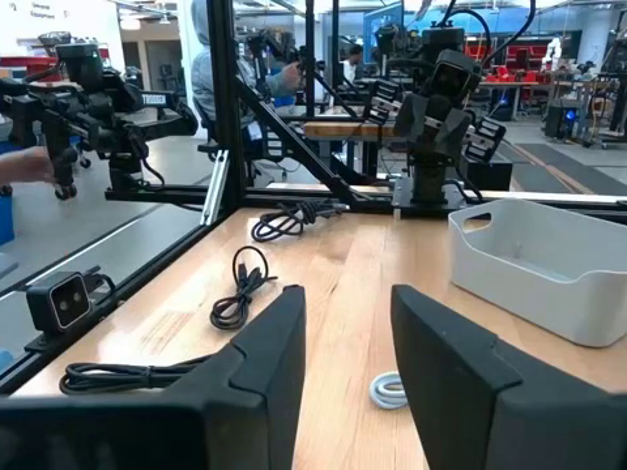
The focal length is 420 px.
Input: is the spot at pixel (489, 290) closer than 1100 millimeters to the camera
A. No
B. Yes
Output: B
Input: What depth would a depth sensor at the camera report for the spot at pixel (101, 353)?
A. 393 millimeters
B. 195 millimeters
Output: A
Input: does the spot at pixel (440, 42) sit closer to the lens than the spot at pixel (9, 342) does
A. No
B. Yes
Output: B
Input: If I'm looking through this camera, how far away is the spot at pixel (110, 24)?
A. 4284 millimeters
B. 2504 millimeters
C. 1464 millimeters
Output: A
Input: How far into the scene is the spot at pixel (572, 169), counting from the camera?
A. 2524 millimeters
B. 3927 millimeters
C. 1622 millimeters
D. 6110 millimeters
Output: B
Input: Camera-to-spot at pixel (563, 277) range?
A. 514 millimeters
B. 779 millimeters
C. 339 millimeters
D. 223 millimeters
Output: A
